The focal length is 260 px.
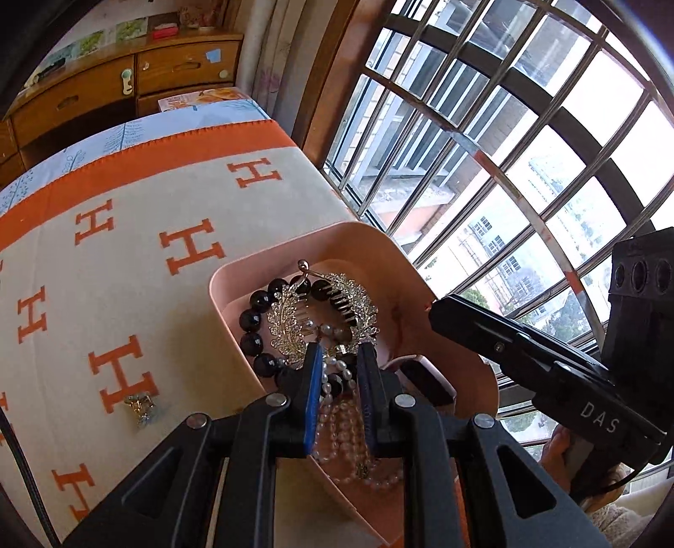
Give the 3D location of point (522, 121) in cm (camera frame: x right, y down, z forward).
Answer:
(33.5, -29.4, 29.9)

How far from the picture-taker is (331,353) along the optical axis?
16.0cm

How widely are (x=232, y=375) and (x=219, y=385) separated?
0.01 metres

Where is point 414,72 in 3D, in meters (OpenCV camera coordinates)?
(0.186, -0.505, 0.434)

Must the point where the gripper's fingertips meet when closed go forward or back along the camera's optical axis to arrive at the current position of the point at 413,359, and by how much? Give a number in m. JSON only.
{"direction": "forward", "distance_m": 0.026}

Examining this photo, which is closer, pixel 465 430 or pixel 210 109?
pixel 465 430

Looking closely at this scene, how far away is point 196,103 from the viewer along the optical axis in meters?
0.46

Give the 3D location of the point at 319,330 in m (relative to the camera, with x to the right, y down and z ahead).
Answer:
(-0.011, 0.030, 0.176)

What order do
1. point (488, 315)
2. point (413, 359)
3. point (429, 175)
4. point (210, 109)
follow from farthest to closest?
point (429, 175) > point (210, 109) > point (413, 359) > point (488, 315)

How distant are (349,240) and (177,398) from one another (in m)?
0.16

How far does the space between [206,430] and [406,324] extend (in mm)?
170

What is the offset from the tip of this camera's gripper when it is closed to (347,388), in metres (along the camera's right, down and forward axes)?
(0.008, 0.029, 0.023)

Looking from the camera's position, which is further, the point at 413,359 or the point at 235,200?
the point at 235,200

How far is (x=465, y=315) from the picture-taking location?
111 millimetres

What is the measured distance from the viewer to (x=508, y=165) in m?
0.36

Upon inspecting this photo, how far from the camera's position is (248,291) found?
167 mm

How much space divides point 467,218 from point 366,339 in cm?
44.1

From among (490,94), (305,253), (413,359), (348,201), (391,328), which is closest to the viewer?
(413,359)

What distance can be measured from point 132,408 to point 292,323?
0.12m

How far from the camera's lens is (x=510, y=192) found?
14.43 inches

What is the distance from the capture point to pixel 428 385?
157 mm

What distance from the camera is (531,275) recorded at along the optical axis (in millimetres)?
392

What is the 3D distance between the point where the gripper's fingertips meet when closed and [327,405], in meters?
0.04

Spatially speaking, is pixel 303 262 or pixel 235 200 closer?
pixel 303 262

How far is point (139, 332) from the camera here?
0.449 feet

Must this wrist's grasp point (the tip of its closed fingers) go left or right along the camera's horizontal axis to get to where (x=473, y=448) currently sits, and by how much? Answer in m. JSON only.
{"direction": "right", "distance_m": 0.041}

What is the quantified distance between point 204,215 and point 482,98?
0.51 m
